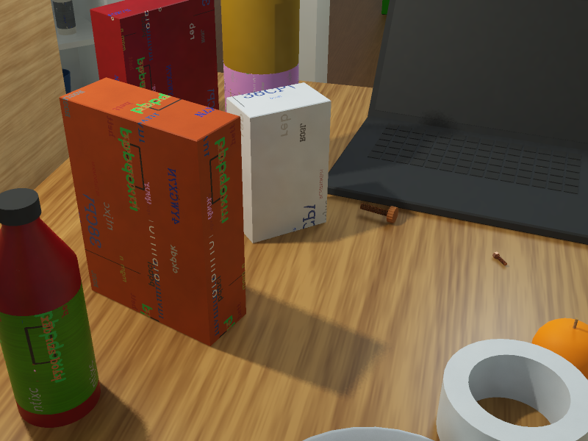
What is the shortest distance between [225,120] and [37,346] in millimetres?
223

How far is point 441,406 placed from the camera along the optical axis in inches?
22.47

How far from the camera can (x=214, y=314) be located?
656 mm

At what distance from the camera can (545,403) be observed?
596mm

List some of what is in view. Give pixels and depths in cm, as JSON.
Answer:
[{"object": "bolt", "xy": [381, 211], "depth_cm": 84.8}, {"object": "laptop", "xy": [478, 116], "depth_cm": 102.7}]

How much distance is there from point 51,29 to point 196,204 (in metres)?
0.83

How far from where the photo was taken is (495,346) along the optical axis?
0.60m

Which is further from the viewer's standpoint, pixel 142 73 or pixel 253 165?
pixel 142 73

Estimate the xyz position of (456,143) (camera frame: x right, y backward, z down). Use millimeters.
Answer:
(221, -997, -104)

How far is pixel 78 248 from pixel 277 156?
0.788ft

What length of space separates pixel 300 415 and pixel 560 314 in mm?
287

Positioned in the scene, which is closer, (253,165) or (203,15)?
(253,165)

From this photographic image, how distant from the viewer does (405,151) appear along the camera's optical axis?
3.198 feet

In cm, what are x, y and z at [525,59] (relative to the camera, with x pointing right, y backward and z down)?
(31.9, -100.7, -22.2)

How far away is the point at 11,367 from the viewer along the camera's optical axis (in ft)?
1.83

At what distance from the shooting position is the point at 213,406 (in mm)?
606

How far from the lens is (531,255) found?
797mm

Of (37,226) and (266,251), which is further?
(266,251)
